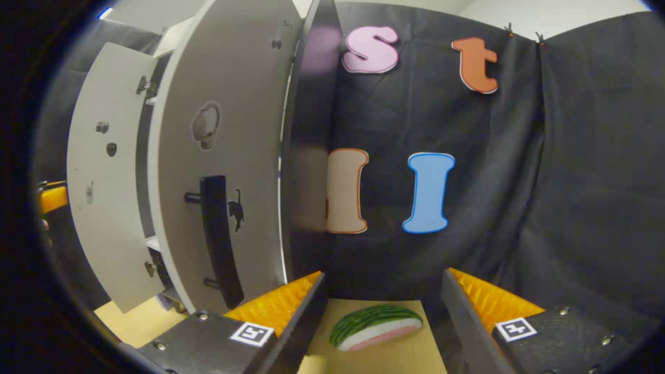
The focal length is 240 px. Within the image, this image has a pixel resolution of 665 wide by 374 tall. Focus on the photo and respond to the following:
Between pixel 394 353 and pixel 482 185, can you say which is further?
pixel 482 185

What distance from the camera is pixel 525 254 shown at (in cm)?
60.1

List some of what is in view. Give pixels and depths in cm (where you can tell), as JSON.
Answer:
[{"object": "dark bar handle", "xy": [220, 239]}, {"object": "toy watermelon slice", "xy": [375, 326], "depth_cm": 54.6}]

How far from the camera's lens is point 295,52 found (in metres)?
0.346

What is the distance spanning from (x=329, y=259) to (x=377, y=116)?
57.4 cm

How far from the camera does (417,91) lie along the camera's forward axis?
2.079 ft

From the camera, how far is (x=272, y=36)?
0.869 ft

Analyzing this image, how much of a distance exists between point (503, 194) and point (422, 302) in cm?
59.9

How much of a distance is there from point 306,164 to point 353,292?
2.089 feet

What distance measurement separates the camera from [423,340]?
1.782 ft

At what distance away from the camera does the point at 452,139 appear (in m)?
0.650

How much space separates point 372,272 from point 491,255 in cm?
48.0

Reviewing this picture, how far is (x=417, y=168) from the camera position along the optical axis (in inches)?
27.01

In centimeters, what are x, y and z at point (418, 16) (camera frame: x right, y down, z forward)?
(27.0, -71.5, 57.4)

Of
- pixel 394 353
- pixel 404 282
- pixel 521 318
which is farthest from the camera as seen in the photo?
pixel 404 282

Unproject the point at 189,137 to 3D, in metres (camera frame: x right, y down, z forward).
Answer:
(-0.136, -0.048, 0.178)

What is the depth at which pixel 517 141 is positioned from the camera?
591 mm
